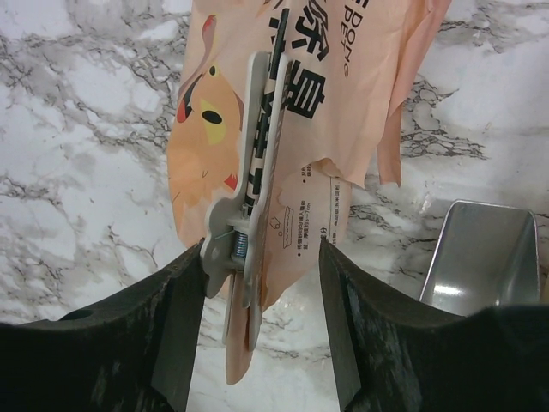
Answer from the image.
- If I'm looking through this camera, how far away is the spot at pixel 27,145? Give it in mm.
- 352 mm
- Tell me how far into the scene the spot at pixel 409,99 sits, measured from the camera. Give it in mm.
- 270 mm
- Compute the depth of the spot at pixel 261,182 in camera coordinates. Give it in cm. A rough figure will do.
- 14 cm
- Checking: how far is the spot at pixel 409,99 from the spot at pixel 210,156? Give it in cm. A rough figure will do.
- 17 cm
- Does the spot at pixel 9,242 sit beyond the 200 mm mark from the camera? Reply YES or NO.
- YES
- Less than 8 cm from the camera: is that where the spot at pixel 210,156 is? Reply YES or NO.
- NO
